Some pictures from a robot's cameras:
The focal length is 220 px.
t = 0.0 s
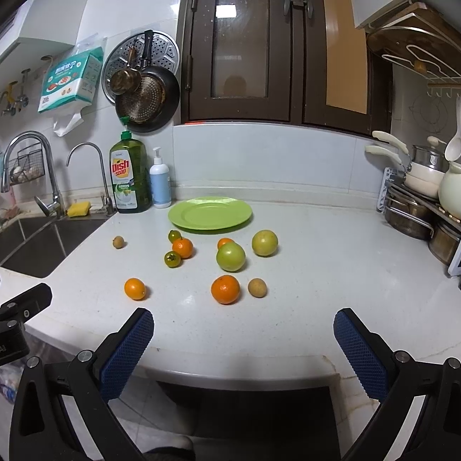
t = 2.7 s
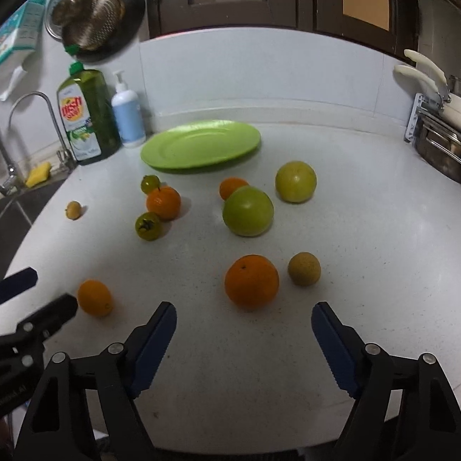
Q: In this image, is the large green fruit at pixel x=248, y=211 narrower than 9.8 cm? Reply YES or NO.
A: YES
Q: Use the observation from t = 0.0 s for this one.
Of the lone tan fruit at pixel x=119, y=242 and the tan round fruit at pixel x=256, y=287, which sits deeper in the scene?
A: The more distant is the lone tan fruit.
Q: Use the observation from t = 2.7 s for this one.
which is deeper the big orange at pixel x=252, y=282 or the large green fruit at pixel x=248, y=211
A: The large green fruit is more distant.
